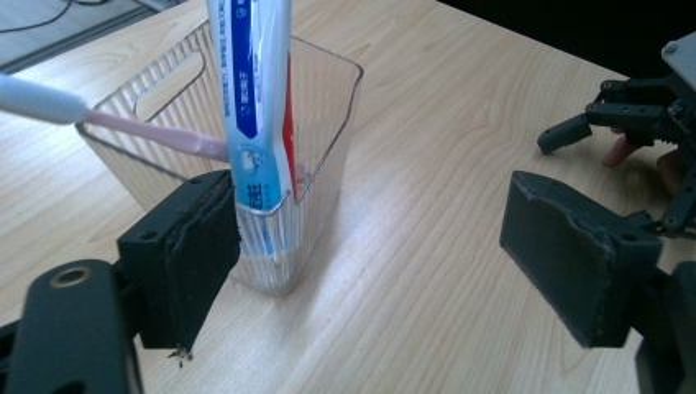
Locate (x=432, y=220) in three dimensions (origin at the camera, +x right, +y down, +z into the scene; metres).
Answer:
(0.064, 0.018, 0.269)

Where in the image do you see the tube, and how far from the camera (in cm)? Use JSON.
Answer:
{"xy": [253, 81], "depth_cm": 17.9}

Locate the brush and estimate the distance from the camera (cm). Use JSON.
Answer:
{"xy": [155, 138], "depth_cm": 17.7}

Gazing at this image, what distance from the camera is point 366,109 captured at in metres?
0.336

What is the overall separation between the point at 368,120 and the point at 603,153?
219 millimetres

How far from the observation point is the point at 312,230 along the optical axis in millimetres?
228

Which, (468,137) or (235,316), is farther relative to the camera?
(468,137)

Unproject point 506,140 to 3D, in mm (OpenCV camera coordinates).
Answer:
(145, -52, 326)

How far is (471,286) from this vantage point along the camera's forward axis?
0.240m

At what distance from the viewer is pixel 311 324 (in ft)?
0.716

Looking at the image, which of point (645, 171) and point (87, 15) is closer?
point (645, 171)

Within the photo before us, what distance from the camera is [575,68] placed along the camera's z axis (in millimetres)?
407

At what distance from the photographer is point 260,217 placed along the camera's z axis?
151mm

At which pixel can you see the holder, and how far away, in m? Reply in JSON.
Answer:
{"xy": [329, 105], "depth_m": 0.220}

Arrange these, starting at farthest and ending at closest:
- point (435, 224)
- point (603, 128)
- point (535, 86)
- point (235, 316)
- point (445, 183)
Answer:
point (535, 86)
point (603, 128)
point (445, 183)
point (435, 224)
point (235, 316)

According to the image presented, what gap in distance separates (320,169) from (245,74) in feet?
0.199

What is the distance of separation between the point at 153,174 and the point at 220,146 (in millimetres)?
53

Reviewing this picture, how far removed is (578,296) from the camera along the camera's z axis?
0.076 m

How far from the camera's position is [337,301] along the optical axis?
227mm

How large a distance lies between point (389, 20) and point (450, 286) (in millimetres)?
338
